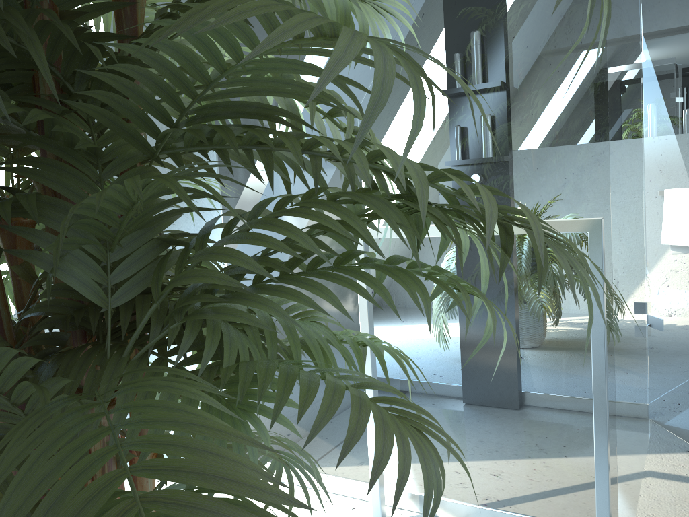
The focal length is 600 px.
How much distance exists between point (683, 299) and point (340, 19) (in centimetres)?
179

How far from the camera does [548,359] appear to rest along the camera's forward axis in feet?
5.04

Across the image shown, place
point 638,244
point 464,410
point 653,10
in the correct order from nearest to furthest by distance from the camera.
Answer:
point 464,410 < point 653,10 < point 638,244

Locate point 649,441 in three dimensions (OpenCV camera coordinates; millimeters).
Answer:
(1104, 661, 2160)

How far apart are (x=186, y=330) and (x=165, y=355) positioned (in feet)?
0.12

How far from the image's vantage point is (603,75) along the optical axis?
1.39 metres

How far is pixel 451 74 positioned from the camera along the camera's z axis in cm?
28

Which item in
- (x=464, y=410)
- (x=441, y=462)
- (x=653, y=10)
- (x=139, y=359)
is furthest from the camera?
(x=653, y=10)

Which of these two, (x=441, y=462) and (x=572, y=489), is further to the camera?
(x=572, y=489)

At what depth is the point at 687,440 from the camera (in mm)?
2125

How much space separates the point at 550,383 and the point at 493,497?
38 centimetres

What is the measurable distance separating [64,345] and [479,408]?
1.28m

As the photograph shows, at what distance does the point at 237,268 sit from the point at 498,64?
1222mm

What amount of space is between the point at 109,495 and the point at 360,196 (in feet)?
0.99

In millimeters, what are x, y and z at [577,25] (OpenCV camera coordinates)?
(550, -550, 1408)

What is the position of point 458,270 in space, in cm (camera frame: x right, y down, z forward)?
(31, 3, 163)

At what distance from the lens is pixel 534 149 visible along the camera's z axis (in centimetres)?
149

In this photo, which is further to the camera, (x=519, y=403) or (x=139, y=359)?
(x=519, y=403)

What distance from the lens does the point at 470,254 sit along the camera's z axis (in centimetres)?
161

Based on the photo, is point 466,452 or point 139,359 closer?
point 139,359

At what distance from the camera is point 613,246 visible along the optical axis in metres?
2.35

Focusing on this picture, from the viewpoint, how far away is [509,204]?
154 cm

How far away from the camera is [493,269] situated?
54 centimetres
